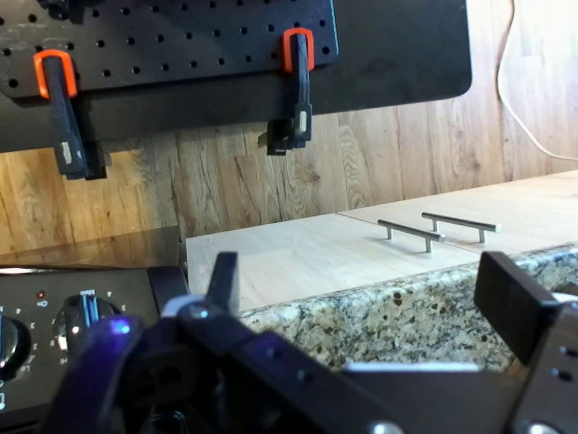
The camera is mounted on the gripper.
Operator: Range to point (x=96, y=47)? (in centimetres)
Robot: 38.6 cm
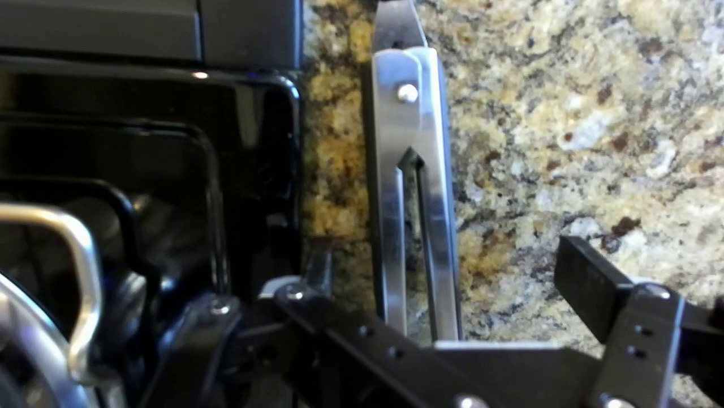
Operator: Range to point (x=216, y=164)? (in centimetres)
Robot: 14.5 cm
